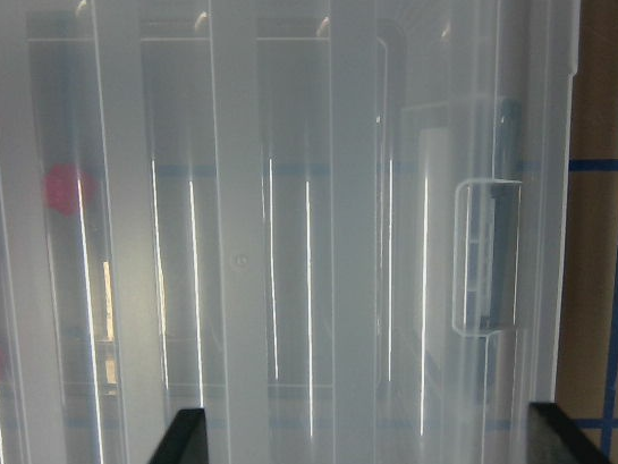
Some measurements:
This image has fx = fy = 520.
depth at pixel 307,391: 48.4 cm
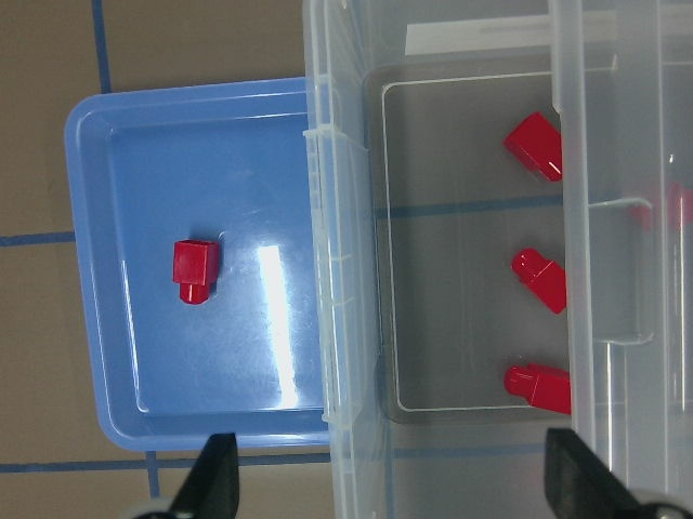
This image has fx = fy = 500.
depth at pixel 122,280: 49.3 cm
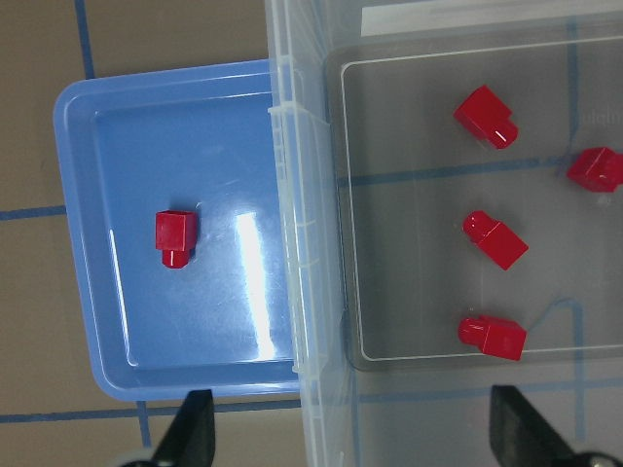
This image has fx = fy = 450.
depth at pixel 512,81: 43.4 cm
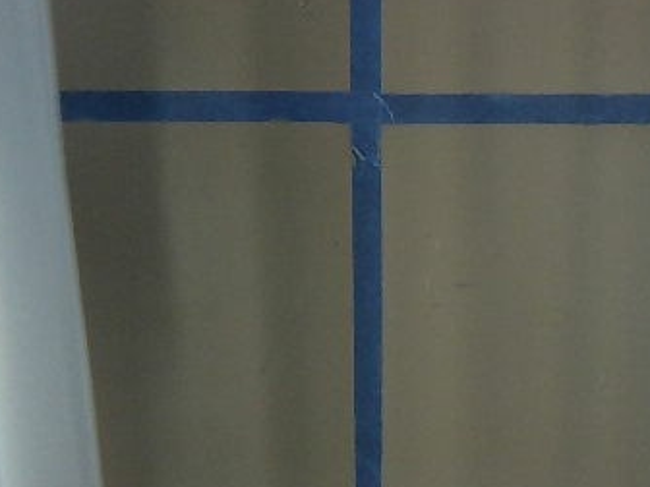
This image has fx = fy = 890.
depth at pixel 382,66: 28.7 cm
